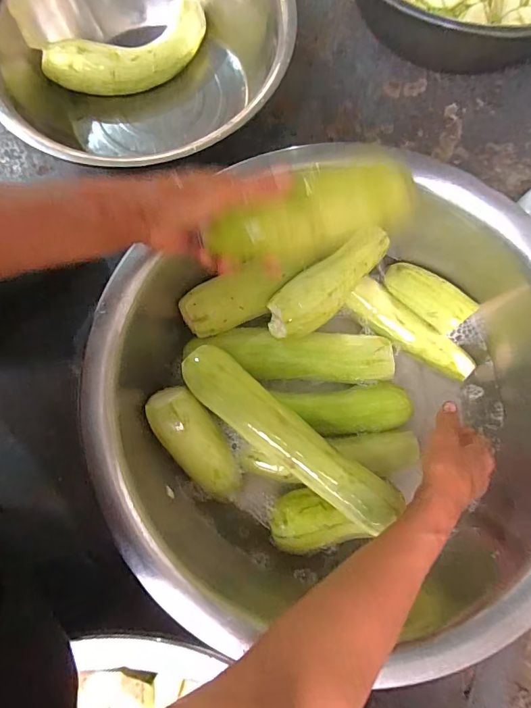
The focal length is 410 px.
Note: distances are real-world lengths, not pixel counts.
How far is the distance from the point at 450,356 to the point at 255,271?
26.6 centimetres

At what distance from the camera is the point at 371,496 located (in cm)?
43.0

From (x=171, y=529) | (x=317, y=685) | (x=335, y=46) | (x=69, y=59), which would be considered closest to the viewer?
(x=317, y=685)

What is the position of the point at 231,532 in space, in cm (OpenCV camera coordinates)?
(-4.1, 21.4, 49.4)

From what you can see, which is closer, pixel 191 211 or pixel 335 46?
pixel 191 211

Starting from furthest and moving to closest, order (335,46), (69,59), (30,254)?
(335,46), (69,59), (30,254)

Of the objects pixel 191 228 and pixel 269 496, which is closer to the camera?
pixel 191 228

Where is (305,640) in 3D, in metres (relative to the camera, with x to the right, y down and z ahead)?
(0.028, 0.203, 0.292)

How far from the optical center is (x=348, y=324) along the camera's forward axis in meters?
0.584

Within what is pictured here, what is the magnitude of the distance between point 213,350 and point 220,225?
178mm

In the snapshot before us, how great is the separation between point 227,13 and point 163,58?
0.151 m

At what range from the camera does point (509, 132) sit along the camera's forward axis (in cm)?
62.3

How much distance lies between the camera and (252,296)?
1.625ft

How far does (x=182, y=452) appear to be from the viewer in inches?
18.56

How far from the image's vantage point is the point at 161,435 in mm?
467

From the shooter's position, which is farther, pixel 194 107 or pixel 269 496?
pixel 194 107

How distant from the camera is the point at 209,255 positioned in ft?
1.153

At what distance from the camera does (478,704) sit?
0.503 meters

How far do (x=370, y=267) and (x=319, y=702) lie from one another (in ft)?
1.332

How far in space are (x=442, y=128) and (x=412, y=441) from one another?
47.3 centimetres

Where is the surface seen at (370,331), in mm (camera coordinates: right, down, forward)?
(136, -29, 535)

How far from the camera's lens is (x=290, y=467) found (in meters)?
0.454

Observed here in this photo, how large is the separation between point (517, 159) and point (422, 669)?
66.4 cm
